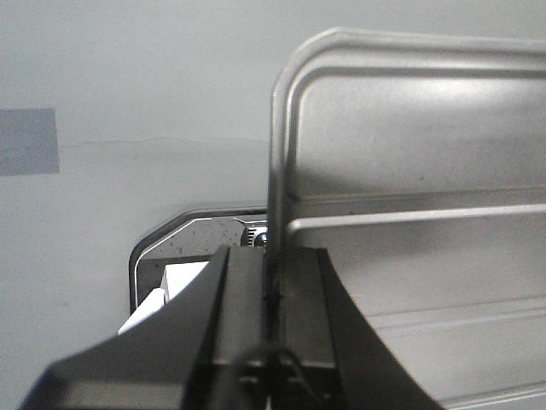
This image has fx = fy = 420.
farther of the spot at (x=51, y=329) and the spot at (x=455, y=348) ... the spot at (x=51, y=329)
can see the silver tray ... yes
